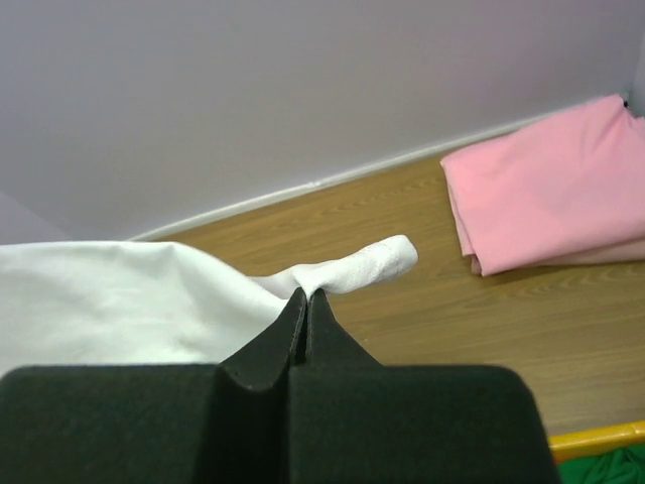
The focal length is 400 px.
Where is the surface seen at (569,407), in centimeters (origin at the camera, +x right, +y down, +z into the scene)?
(26.6, 17.8, 42.5)

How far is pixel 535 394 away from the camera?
44.4 cm

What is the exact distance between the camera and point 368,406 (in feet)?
0.105

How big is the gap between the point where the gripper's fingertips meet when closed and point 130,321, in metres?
0.137

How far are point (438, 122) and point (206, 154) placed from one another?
433 millimetres

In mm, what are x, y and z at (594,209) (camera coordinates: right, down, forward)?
(326, -42, 474)

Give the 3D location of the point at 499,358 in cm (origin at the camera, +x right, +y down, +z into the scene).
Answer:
(21.3, 14.0, 48.1)

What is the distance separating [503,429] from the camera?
1.21 inches

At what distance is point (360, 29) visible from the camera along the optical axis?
0.561 m

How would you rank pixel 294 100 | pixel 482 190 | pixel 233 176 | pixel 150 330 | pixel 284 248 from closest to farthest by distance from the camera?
pixel 150 330 < pixel 482 190 < pixel 294 100 < pixel 284 248 < pixel 233 176

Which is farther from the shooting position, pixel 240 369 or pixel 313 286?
pixel 313 286

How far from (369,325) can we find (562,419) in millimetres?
257

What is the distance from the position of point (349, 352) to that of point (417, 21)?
58.5 centimetres

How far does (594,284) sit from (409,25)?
42.3 cm

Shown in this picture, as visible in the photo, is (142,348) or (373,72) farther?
(373,72)

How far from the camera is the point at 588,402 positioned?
0.420 meters

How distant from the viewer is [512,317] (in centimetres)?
50.1

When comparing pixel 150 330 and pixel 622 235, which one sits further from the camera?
pixel 622 235

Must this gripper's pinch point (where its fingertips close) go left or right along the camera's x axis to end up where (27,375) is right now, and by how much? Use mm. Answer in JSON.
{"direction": "left", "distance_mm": 20}

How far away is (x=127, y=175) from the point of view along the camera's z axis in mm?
802

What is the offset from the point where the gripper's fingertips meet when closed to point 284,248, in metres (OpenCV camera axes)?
(-0.069, -0.012, 0.581)

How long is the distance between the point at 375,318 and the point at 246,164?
399 millimetres

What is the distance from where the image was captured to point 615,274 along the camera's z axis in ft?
1.573

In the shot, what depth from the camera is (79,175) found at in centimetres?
80.4

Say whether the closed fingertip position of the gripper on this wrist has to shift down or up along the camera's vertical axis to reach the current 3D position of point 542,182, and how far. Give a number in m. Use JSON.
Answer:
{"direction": "up", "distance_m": 0.103}

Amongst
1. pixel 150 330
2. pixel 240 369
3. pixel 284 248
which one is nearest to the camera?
pixel 240 369

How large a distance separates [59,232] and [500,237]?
0.976m
